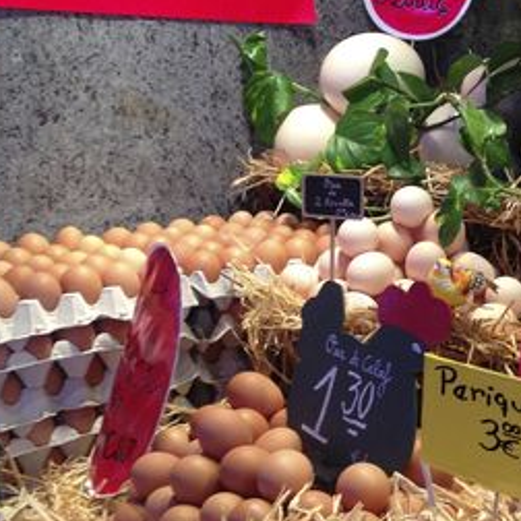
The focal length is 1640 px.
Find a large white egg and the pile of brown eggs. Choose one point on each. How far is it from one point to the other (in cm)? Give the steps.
Large white egg: at (360, 65), depth ≈ 203.2 cm
Pile of brown eggs: at (209, 493), depth ≈ 141.5 cm
Offset across the image ≈ 47.5 cm
Depth offset = 203.2 - 141.5 = 61.7 cm
Distance = √(offset across the image² + depth offset²) = √(47.5² + 61.7²) = 77.9 cm
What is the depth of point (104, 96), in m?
1.936
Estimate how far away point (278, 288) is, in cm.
170.0
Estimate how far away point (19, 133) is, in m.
1.863
